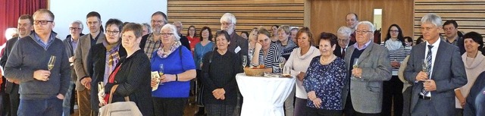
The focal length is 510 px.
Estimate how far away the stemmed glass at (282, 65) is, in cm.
551.6
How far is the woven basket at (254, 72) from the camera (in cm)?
498.4
